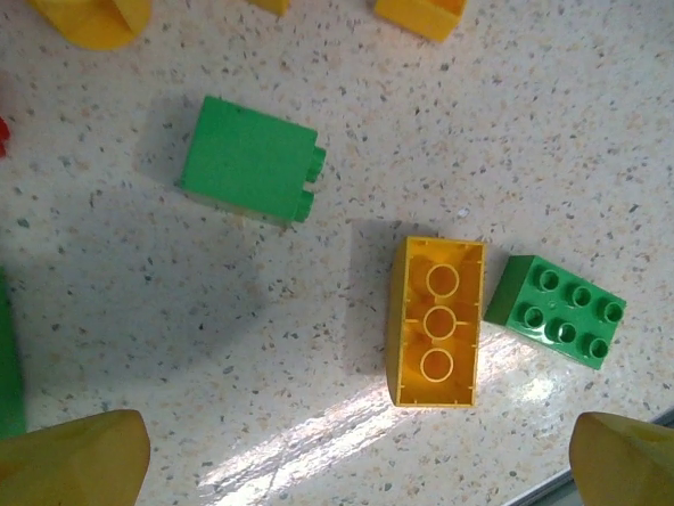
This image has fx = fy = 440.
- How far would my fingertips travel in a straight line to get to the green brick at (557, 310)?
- 122 mm.
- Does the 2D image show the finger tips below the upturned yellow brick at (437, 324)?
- Yes.
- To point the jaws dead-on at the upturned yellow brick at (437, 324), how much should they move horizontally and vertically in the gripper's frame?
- Right by 31 mm; down by 24 mm.
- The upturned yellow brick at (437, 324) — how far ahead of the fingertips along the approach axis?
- 79 mm.
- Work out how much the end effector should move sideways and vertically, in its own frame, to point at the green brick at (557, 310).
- Right by 81 mm; down by 23 mm.
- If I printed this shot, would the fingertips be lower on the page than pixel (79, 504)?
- No.
